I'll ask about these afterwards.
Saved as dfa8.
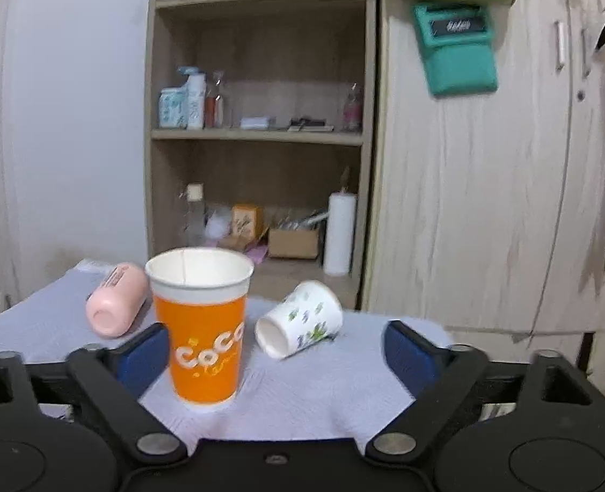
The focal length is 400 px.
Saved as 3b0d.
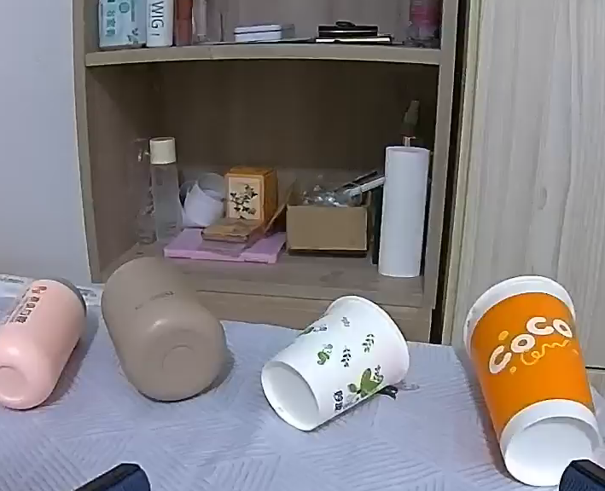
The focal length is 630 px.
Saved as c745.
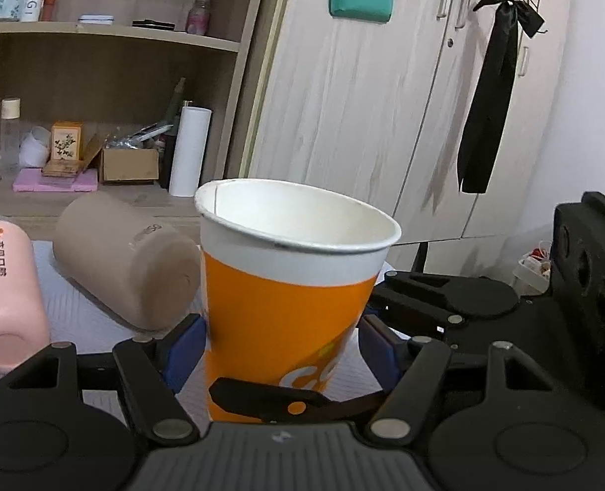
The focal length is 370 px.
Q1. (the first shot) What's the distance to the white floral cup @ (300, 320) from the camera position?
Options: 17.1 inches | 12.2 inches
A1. 17.1 inches

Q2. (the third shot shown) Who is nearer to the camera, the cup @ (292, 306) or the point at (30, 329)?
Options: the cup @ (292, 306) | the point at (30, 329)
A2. the cup @ (292, 306)

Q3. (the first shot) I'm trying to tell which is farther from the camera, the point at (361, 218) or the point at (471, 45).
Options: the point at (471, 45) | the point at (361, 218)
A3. the point at (361, 218)

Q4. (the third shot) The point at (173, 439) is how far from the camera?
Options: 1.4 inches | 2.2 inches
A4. 2.2 inches

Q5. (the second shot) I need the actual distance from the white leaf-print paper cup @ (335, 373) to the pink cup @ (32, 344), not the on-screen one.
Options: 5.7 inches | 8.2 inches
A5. 8.2 inches

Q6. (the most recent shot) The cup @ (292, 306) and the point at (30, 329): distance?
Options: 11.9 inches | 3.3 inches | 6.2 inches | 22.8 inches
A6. 6.2 inches

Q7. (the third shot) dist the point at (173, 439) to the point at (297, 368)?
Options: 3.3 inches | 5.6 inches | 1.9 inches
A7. 3.3 inches

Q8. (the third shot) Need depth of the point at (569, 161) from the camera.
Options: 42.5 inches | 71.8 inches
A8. 42.5 inches

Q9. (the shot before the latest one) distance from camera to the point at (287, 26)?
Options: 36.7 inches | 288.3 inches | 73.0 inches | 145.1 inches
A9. 36.7 inches

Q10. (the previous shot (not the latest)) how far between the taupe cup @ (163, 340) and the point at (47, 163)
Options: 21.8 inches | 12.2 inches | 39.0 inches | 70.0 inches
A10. 39.0 inches

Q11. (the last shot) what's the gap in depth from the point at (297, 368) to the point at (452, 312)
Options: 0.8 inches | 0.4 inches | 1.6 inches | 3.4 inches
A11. 1.6 inches

